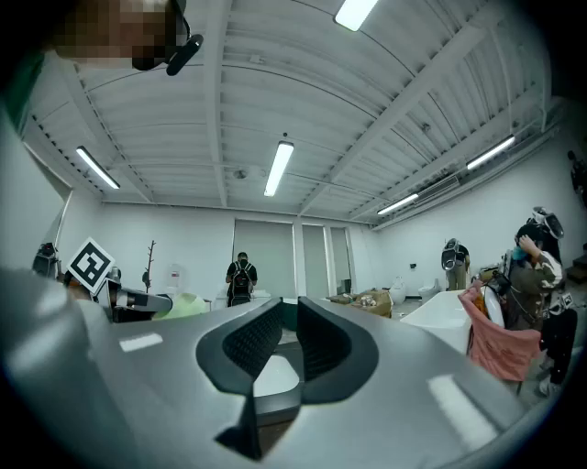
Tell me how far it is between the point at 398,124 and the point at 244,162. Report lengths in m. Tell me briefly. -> 2.37 metres
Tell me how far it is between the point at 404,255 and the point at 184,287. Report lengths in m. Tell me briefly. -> 5.97 metres
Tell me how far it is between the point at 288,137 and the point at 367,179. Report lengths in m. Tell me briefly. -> 1.88 metres
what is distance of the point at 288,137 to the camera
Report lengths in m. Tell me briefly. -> Maybe 1.68 metres.
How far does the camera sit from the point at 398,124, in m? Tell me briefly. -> About 1.34 metres.
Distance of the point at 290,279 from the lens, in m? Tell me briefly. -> Close to 3.34 metres.
